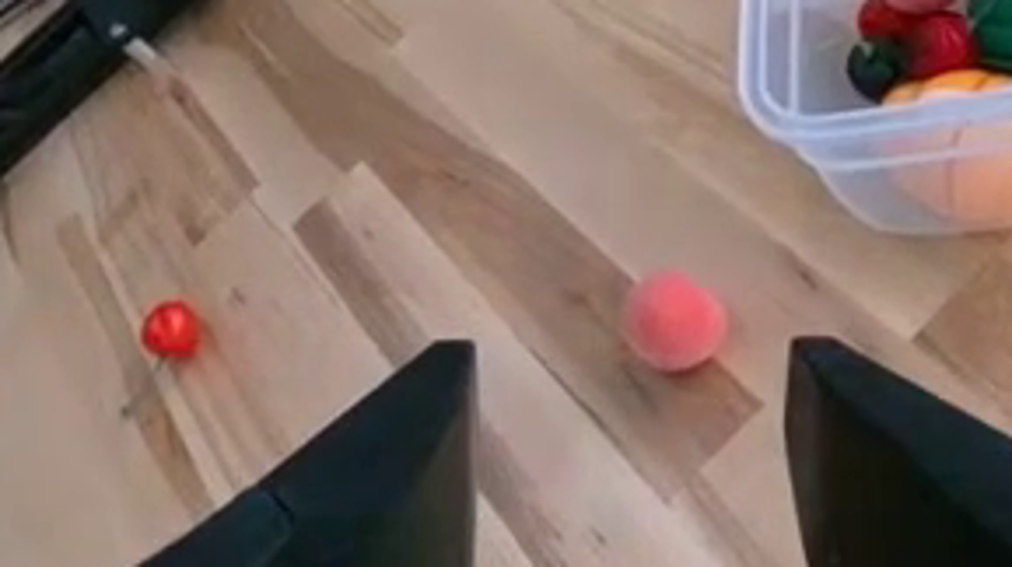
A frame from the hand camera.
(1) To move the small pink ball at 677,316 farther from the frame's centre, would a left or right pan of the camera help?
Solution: left
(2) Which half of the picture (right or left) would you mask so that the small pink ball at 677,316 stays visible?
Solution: left
